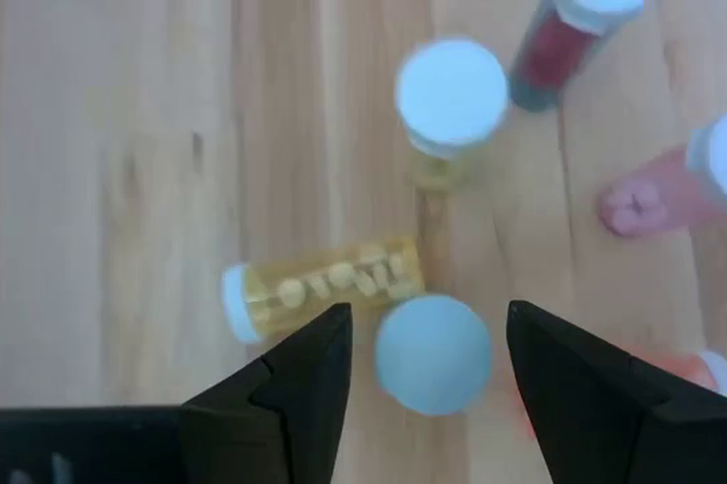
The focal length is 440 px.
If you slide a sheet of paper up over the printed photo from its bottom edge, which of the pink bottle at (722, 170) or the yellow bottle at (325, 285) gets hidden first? The yellow bottle.
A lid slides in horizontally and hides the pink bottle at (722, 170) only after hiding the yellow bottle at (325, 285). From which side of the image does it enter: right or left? Left.
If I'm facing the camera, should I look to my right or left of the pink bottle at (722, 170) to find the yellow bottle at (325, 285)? Right.
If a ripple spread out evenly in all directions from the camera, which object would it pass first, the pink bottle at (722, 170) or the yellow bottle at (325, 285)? The pink bottle.
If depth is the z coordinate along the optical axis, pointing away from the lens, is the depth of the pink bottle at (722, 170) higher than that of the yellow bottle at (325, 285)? No.
